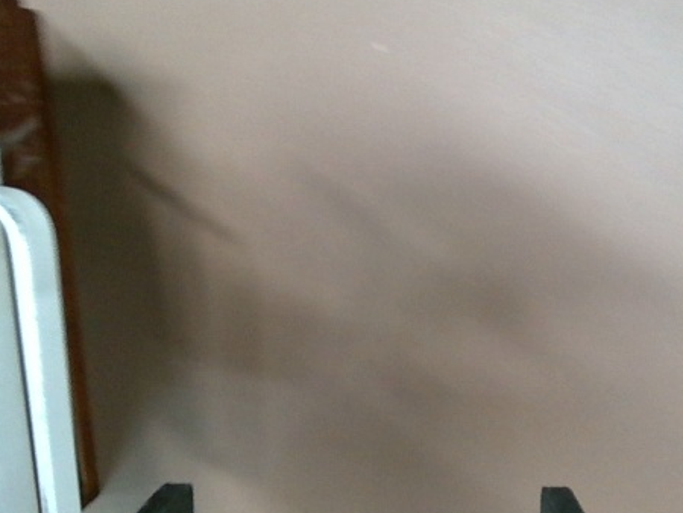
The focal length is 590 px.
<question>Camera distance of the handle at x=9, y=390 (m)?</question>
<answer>0.278 metres</answer>
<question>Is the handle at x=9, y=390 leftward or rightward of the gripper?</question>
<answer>left</answer>
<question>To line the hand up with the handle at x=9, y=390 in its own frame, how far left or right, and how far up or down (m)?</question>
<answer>left 0.176 metres and down 0.021 metres</answer>
